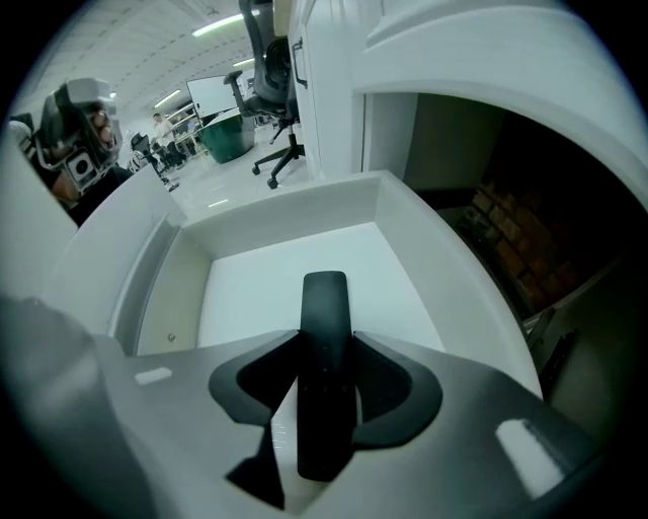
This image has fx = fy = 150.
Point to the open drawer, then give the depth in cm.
(305,208), 15 centimeters
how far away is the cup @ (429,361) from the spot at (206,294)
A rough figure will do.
No cup in view, so I can't say.
